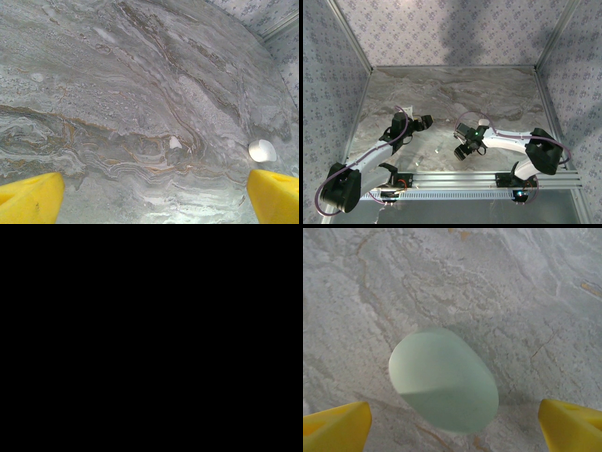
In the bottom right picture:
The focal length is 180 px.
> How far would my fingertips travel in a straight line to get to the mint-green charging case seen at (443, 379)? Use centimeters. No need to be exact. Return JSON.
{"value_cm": 2}
